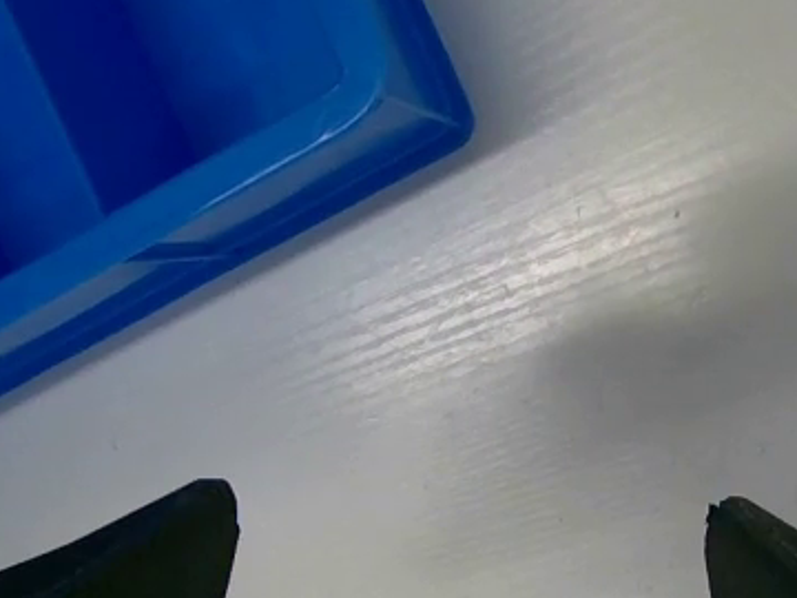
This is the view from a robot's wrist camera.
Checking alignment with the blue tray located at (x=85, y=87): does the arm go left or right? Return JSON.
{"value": "left"}
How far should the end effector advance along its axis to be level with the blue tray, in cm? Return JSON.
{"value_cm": 13.7}
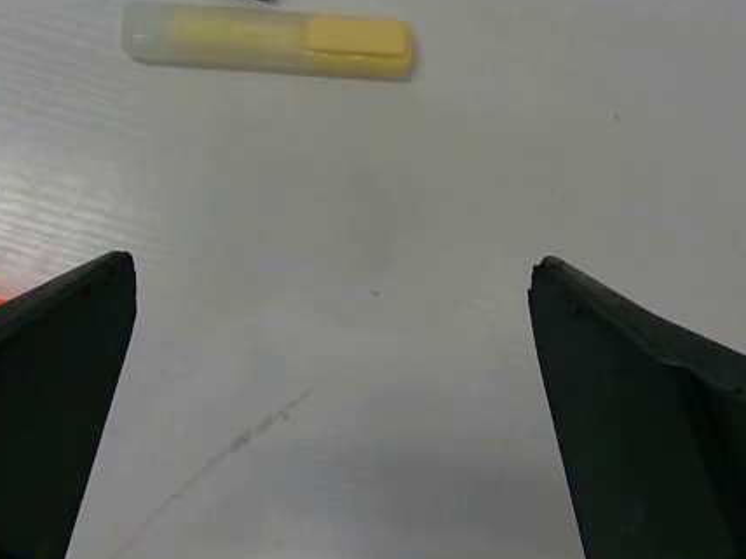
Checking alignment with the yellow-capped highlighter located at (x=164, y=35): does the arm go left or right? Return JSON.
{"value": "left"}
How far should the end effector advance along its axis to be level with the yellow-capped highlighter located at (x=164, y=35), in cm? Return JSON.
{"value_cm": 14.2}
